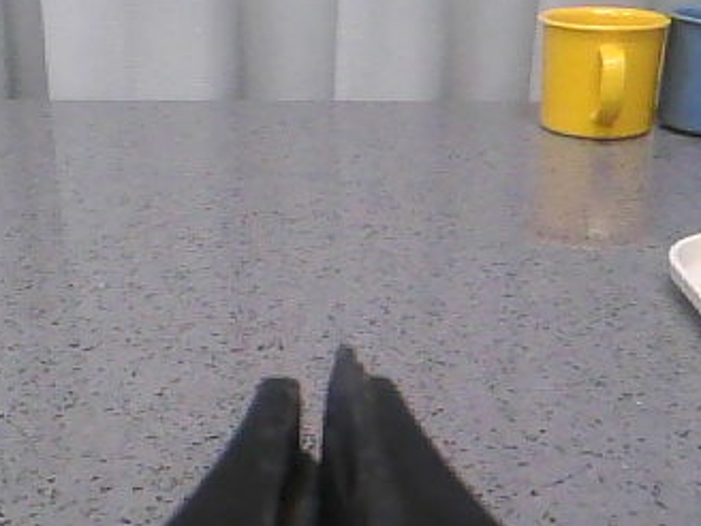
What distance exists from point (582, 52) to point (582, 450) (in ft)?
1.158

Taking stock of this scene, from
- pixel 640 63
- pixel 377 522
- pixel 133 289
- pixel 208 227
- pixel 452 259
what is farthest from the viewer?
pixel 640 63

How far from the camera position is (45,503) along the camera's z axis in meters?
0.279

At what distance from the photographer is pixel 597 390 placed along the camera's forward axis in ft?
1.103

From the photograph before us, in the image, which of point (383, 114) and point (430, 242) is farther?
point (383, 114)

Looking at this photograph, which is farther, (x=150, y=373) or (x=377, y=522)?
(x=150, y=373)

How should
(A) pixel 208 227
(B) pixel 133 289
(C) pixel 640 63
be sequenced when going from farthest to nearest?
(C) pixel 640 63, (A) pixel 208 227, (B) pixel 133 289

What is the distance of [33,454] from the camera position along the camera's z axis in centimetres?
30.1

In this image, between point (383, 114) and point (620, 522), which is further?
point (383, 114)

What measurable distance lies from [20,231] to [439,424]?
24.4cm

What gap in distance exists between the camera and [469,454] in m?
0.301

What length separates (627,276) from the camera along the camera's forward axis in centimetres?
42.2

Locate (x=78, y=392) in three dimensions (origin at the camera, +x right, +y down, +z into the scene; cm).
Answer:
(-8.7, 4.1, 33.5)

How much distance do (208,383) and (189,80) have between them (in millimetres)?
407

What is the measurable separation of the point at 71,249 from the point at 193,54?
28.2cm

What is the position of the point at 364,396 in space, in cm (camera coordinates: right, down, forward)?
(0.1, 1.4, 11.3)

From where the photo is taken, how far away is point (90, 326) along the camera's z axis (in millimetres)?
379

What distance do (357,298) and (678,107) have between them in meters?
0.322

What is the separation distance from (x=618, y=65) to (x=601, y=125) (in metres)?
0.041

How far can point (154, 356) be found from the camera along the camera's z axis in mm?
358

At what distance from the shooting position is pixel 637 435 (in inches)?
12.23

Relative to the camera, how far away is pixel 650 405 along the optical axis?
32.8 cm

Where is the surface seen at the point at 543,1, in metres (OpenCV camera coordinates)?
(0.131, -0.177, 0.703)
